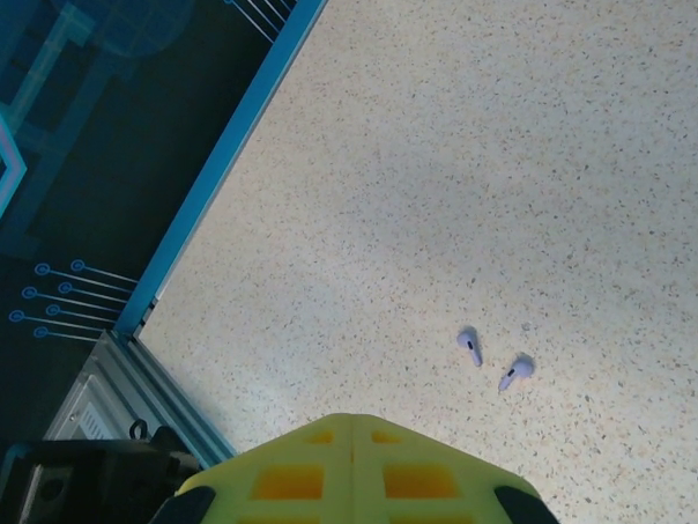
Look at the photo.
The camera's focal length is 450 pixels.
What distance separates the table near (x=529, y=159) from the camera?
A) 43.5 cm
B) 10.0 cm
C) 20.8 cm
D) 90.9 cm
=> A
What's the z-distance of the spot at (x=375, y=172) from the camera?
A) 17.6 cm
B) 25.3 cm
C) 36.4 cm
D) 52.3 cm
=> D
Measure the straight-line distance from the table near (x=529, y=159) to the spot at (x=567, y=338).
A) 17.3 cm
B) 9.2 cm
=> A
Is the spot at (x=151, y=370) more distant from the camera than 27 cm?
A) Yes
B) No
=> A
Depth-wise, the spot at (x=479, y=421) or the spot at (x=170, y=339): which comes first?
A) the spot at (x=479, y=421)
B) the spot at (x=170, y=339)
=> A
Estimate the camera's range to the spot at (x=57, y=78).
A) 164.6 cm
B) 52.5 cm
C) 291.3 cm
D) 93.0 cm
=> B
For this image, determine the depth of the spot at (x=46, y=6).
A) 76.9 cm
B) 49.2 cm
C) 120.3 cm
=> B
What's the spatial distance between the spot at (x=46, y=6) and the spot at (x=479, y=421)?
A) 32.3 cm
B) 61.8 cm
C) 16.9 cm
=> B
